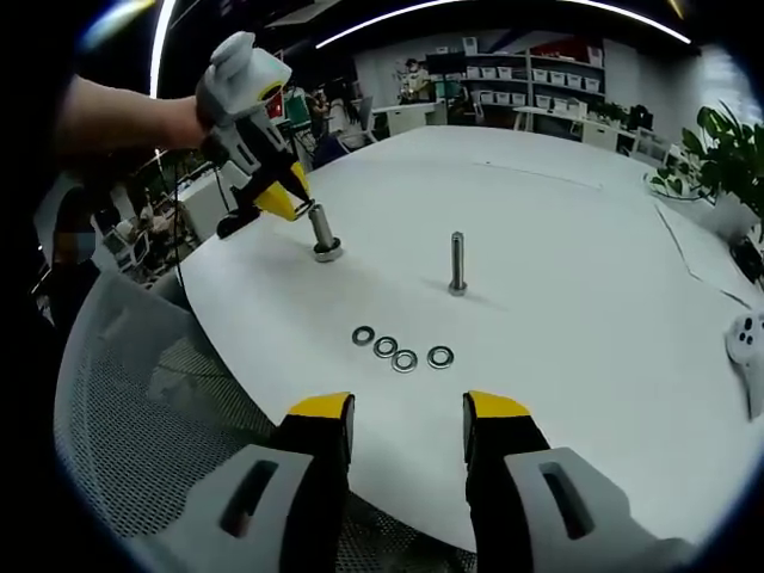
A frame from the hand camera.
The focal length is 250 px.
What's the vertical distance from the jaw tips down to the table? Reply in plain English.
To bring its tips level with the table, the hand must descend 4.3 centimetres.

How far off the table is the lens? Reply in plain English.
The lens's height over the table is 17.0 centimetres.

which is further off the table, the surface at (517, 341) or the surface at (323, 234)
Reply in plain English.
Of the surface at (517, 341) and the surface at (323, 234), the surface at (323, 234) is higher.

